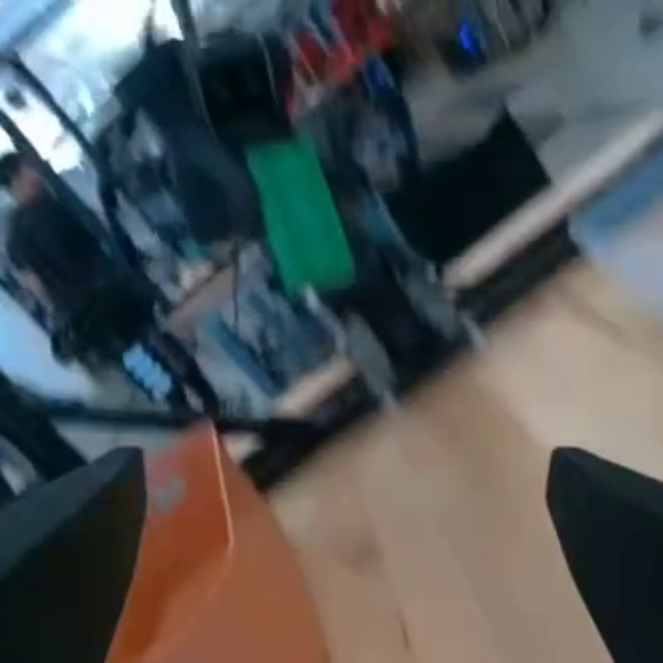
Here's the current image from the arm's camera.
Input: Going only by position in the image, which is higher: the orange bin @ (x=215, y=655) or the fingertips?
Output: the fingertips
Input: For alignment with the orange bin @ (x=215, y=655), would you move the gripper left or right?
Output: left
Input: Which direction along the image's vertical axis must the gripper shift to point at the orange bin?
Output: down
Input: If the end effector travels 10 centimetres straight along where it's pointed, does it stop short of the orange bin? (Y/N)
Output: Y
